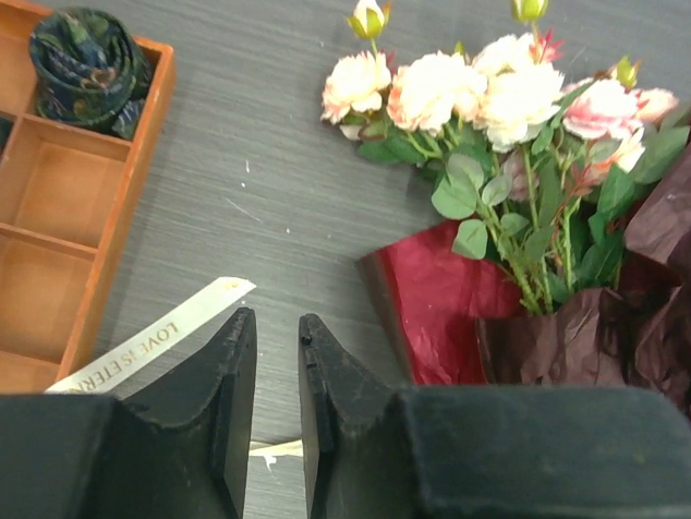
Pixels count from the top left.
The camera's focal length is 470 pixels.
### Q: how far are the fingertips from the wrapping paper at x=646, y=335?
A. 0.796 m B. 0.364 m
B

